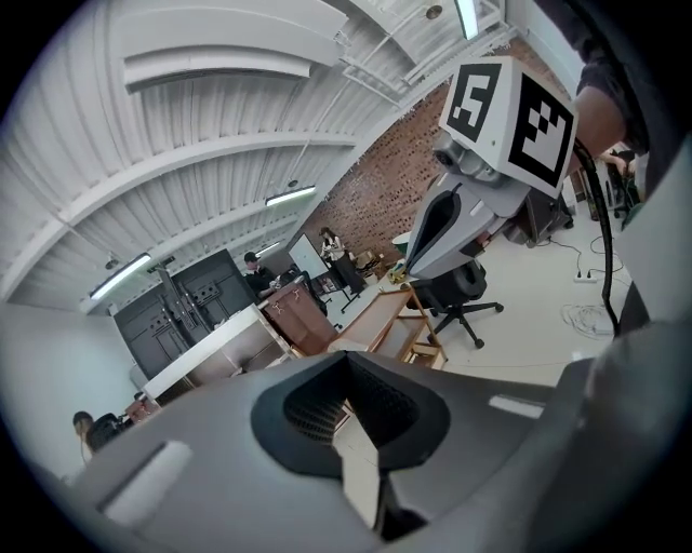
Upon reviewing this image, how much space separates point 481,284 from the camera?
89.9cm

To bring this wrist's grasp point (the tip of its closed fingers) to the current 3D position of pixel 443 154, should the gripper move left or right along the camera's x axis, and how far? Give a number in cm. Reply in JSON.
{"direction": "right", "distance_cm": 7.3}

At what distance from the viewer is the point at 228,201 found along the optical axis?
244.1 centimetres

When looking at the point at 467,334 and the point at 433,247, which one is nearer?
the point at 433,247

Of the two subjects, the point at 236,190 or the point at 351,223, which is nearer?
the point at 236,190

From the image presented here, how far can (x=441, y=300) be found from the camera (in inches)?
39.54

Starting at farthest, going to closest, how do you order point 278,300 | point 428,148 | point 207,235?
point 207,235 → point 428,148 → point 278,300

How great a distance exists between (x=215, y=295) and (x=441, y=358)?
5.824ft

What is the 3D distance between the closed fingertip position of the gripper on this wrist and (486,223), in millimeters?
127

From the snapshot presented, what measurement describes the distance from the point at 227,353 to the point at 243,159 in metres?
2.458

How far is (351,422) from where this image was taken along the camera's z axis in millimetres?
869

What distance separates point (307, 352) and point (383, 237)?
10.800 feet

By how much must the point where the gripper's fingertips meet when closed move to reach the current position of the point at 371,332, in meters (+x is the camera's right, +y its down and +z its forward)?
(0.109, 0.237, 0.670)

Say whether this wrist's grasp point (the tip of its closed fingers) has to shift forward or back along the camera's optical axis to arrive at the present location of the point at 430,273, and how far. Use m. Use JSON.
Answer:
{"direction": "forward", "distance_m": 0.042}

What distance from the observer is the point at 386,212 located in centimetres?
332.1

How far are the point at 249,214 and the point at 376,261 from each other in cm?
305.7

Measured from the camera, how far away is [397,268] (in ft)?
9.624

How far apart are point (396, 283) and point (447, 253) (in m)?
2.889

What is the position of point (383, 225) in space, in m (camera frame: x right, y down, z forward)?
(0.795, -1.101, 3.532)

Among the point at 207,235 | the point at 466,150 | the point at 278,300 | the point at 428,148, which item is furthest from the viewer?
the point at 207,235

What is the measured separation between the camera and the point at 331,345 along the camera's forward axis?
33.00 inches

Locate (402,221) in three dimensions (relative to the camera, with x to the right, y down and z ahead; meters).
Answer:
(1.141, -1.087, 3.211)

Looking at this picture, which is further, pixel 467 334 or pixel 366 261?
pixel 366 261

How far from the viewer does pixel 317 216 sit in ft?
15.401

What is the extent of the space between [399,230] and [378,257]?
2.999 ft

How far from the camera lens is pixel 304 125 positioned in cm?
187.8

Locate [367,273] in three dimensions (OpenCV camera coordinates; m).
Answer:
(0.448, -0.006, 3.775)
